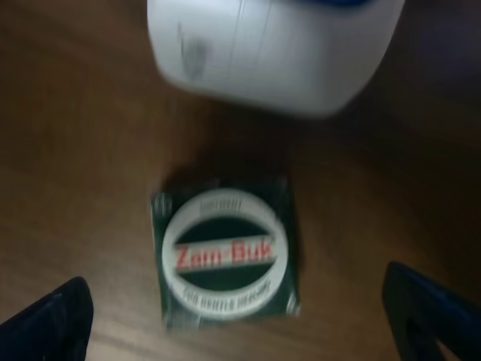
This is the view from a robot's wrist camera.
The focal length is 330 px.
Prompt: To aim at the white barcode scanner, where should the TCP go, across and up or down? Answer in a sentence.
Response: You'd go 0.020 m right and 0.063 m up.

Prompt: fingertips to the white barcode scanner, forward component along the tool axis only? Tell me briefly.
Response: 0.056 m from the fingertips.

